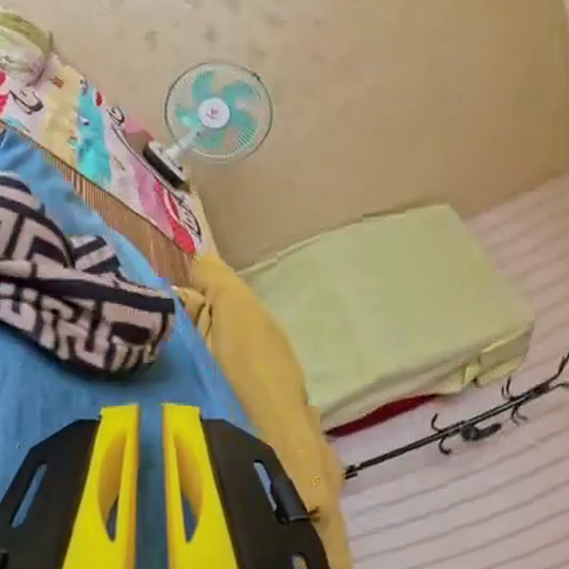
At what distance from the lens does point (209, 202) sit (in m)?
1.602

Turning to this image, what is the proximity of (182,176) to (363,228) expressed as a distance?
0.904m

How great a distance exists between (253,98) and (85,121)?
0.496m

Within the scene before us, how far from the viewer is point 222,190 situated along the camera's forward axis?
159.0cm

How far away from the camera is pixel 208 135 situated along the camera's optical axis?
1.183 metres

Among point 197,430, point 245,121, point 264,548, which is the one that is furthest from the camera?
point 245,121

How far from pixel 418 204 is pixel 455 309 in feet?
1.936

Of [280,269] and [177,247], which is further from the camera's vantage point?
[280,269]

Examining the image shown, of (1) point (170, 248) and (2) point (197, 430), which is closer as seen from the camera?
(2) point (197, 430)

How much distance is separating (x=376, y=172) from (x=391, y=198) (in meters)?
0.165

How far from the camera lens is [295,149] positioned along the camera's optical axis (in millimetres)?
1570

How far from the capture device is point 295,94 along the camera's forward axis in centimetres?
142.3

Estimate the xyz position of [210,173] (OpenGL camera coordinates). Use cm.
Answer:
(-26.6, 45.0, -151.8)

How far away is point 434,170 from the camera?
70.15 inches

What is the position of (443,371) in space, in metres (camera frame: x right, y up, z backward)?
(0.636, -0.291, -1.452)

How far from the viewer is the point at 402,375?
4.674 feet

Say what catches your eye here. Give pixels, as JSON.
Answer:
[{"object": "blue garment", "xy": [42, 392]}, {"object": "patterned cuff", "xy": [54, 292]}]

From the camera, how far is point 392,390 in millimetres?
1430
